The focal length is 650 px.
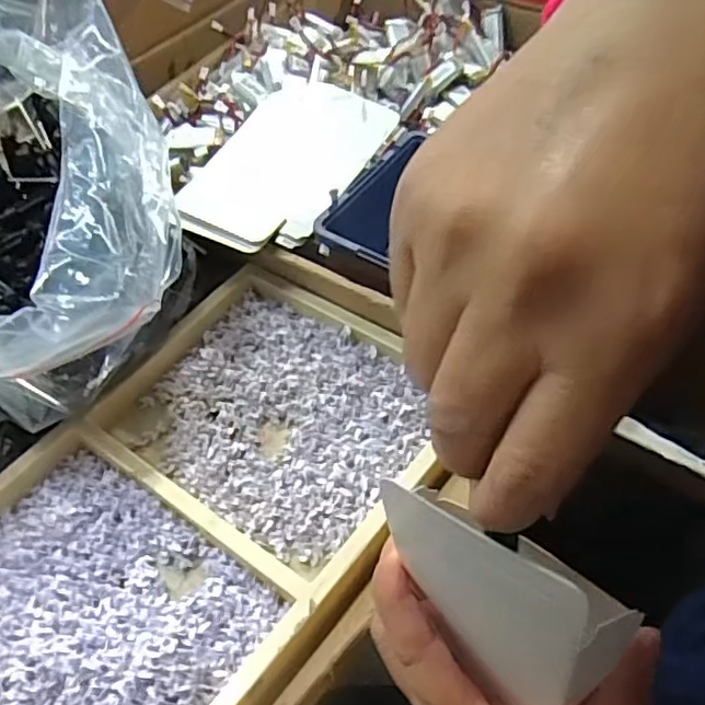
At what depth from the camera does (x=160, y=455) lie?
0.378 metres

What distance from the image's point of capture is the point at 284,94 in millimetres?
518

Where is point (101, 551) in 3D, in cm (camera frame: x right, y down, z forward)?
(-13.5, 10.7, 32.9)

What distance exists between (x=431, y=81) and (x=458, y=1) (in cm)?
10.1

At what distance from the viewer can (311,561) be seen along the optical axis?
0.327 meters

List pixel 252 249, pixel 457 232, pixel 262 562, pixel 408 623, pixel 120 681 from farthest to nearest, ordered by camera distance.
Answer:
1. pixel 252 249
2. pixel 262 562
3. pixel 120 681
4. pixel 408 623
5. pixel 457 232

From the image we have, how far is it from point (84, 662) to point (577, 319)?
0.879ft

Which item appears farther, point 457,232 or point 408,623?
point 408,623

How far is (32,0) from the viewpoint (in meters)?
0.393

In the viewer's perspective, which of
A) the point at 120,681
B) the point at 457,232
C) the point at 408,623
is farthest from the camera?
the point at 120,681

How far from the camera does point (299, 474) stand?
13.99 inches

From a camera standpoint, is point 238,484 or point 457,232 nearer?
point 457,232

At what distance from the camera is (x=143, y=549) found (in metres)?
0.332

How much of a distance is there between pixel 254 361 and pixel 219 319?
0.051 metres

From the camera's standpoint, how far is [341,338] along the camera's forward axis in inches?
16.31

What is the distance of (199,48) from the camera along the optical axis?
0.619 metres

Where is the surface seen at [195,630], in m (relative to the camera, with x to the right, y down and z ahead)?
(-0.076, 0.134, 0.293)

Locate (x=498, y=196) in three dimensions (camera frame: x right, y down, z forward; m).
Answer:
(0.028, -0.030, 0.134)

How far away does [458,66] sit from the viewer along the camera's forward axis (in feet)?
1.950

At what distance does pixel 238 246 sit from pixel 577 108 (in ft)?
0.975

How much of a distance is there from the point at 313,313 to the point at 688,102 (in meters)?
0.307

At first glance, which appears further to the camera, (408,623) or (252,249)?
(252,249)

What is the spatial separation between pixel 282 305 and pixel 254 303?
0.070 ft
